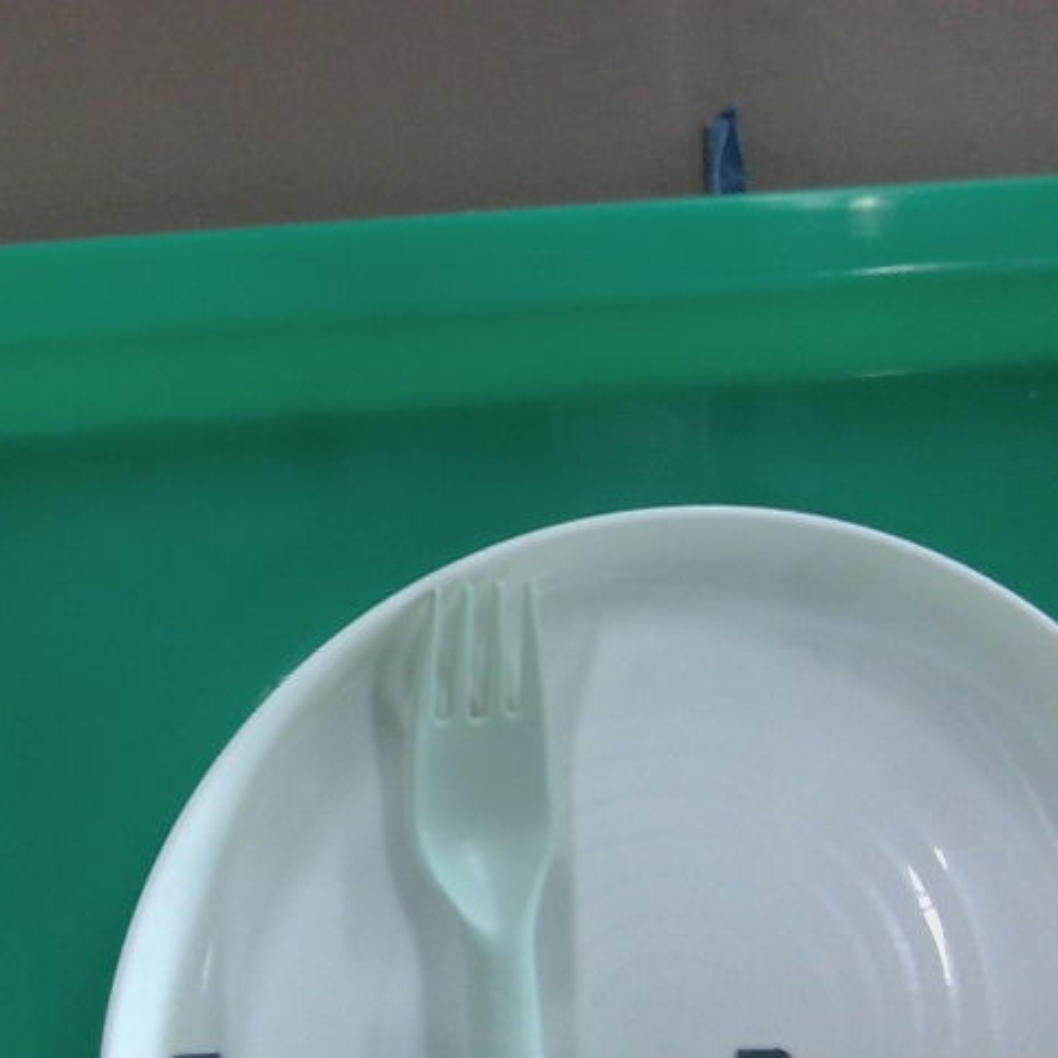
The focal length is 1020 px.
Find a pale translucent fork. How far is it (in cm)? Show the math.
Location: (483, 814)
Endpoints: (413, 825), (551, 819)
Span in pixels = √((551 − 413)² + (825 − 819)²) = 138 px
Real span ≈ 2.3 cm
Distance from the camera = focal length × real span ÷ span in pixels = 1020 × 2.3 ÷ 138 = 17.0 cm
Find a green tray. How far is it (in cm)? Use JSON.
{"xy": [42, 501], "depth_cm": 17.7}
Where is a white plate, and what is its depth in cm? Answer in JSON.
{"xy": [832, 750], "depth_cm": 17.5}
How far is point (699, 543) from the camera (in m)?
0.16
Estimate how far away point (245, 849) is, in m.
0.17
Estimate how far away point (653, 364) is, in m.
0.18
